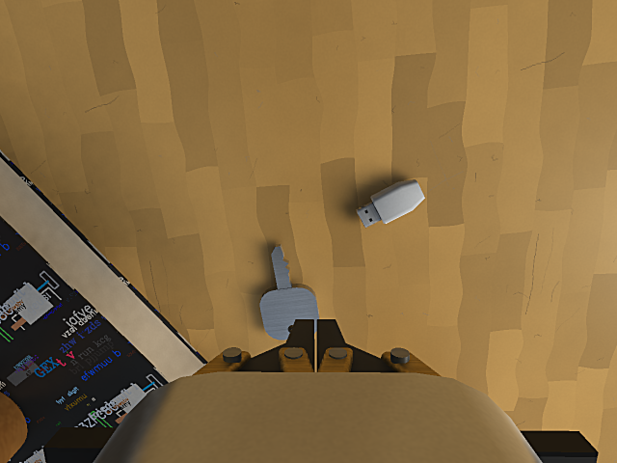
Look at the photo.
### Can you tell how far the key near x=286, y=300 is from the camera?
About 15.8 centimeters.

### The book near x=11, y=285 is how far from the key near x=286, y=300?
About 10.0 centimeters.

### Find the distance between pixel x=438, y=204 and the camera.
About 14.8 centimeters.

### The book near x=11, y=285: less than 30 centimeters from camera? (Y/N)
Y.

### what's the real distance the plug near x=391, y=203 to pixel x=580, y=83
About 7.6 centimeters.

